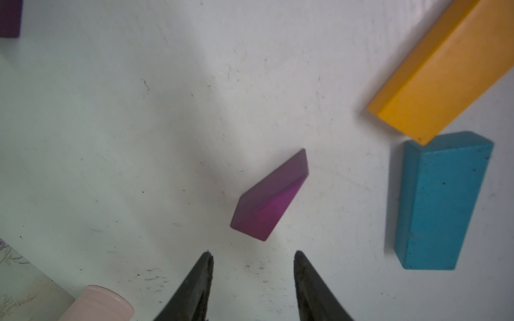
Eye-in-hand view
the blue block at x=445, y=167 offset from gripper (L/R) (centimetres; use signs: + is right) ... 10
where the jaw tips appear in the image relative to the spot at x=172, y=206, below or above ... below
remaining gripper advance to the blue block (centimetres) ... 2
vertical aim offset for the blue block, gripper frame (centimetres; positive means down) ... -4
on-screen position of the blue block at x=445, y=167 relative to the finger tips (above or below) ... above
